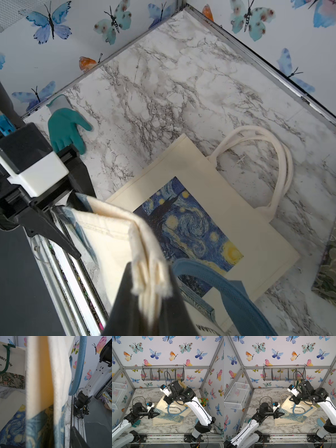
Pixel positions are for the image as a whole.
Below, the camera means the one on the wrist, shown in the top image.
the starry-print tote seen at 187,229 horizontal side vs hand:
right
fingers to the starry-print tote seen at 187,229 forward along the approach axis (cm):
28.2
